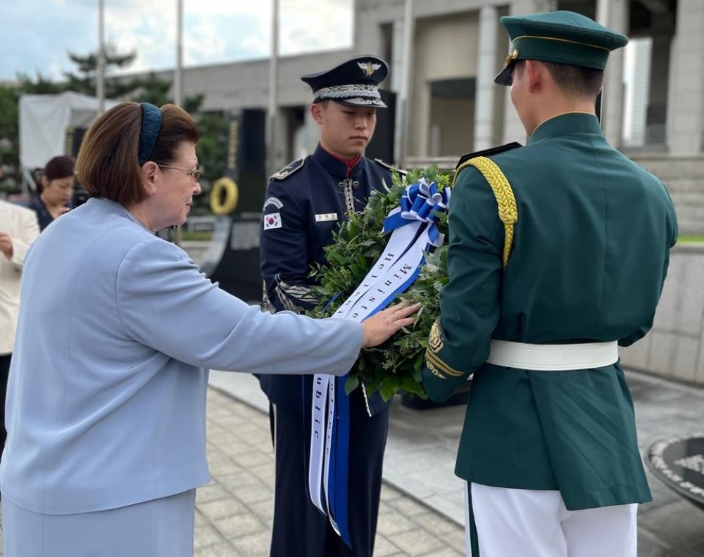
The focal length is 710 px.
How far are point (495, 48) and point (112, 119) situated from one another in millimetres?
25398

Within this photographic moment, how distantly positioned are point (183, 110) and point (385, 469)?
3018 mm

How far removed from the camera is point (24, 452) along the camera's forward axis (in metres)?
1.58

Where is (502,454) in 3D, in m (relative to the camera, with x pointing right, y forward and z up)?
(0.35, 1.65, -0.41)

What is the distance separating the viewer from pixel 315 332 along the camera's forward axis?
5.58 ft

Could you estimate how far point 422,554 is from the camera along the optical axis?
3199 millimetres

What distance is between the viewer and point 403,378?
1942 millimetres

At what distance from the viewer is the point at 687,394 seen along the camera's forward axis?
613 centimetres

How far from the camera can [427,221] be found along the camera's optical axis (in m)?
2.00

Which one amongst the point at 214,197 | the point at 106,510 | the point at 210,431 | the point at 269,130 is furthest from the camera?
the point at 269,130

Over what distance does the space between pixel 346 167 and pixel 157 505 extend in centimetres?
153

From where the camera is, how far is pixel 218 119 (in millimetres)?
32531

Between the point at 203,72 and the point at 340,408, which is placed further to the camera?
the point at 203,72

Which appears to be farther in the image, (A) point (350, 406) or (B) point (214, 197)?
(B) point (214, 197)

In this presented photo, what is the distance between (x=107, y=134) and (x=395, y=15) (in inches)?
1130

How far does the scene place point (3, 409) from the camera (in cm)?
380

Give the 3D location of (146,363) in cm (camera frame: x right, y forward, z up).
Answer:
(-45, 155, -18)

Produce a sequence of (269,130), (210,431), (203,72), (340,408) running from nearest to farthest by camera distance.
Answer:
1. (340,408)
2. (210,431)
3. (269,130)
4. (203,72)

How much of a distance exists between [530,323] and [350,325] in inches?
17.3

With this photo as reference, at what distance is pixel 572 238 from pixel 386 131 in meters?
5.66

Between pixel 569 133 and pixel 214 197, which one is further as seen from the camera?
pixel 214 197

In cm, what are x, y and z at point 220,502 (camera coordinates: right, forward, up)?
(-69, 375, -118)

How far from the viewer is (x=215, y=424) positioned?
5152 millimetres
